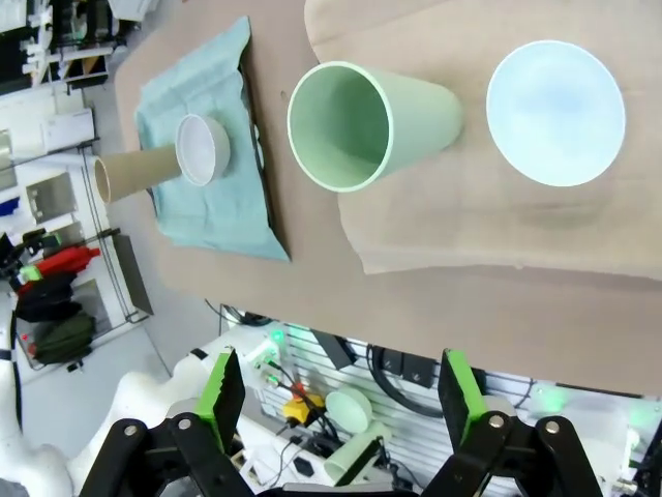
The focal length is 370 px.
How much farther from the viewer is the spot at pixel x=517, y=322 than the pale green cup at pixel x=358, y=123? 2.5 in
